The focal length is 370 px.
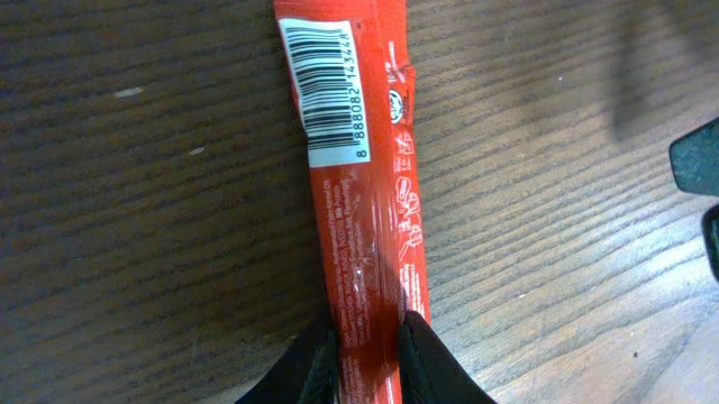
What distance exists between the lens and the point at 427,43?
9.8 cm

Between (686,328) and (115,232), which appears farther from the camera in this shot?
(686,328)

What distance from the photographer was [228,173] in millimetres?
86

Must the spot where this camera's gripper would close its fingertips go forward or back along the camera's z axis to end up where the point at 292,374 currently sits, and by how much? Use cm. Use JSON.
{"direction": "back", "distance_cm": 3.3}

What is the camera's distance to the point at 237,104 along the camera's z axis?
3.33 inches

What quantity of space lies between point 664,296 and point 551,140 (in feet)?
0.278

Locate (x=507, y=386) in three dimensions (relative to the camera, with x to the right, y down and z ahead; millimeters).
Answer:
(48, 61, 120)

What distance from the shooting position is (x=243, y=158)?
0.284ft

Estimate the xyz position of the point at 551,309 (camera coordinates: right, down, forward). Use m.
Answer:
(0.064, 0.036, 0.123)

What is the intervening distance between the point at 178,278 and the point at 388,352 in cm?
5.2

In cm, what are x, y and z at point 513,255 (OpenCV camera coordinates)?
(4.8, 1.7, 11.5)

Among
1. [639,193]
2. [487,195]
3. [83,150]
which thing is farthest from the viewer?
[639,193]

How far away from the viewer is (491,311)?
0.115 metres

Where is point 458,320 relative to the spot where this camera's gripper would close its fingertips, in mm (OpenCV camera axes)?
(30, 2, 16)

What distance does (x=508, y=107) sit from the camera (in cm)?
10.8

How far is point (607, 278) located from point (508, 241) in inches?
1.87

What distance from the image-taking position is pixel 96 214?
0.256 ft

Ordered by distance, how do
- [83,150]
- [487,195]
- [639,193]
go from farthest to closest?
[639,193] → [487,195] → [83,150]

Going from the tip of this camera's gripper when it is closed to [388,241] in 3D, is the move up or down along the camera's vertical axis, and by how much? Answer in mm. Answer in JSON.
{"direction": "up", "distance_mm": 25}

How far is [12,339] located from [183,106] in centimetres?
6.1

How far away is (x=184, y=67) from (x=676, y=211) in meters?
0.172

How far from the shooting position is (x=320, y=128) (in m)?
0.082

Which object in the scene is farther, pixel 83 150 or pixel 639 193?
pixel 639 193

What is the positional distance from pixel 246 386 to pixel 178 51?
8.2 cm

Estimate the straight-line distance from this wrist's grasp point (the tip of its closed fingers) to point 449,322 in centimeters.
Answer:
3.1

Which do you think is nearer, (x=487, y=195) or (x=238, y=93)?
(x=238, y=93)

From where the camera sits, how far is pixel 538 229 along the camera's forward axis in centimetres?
11.7
